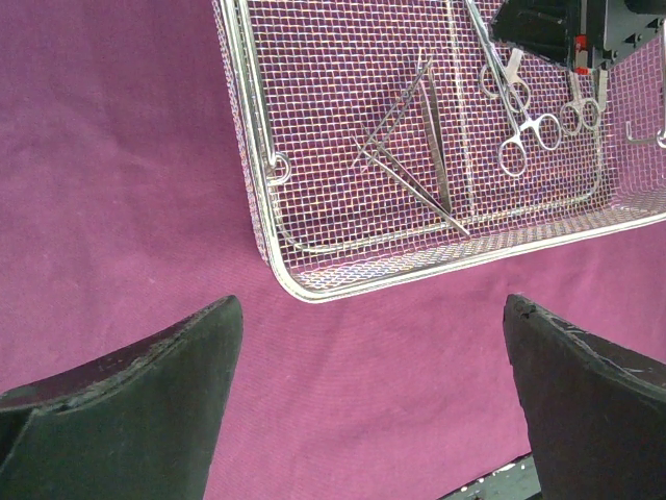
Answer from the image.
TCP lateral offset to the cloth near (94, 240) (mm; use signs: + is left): 157
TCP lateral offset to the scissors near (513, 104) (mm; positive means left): -115
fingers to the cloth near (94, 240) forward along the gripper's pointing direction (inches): 3.3
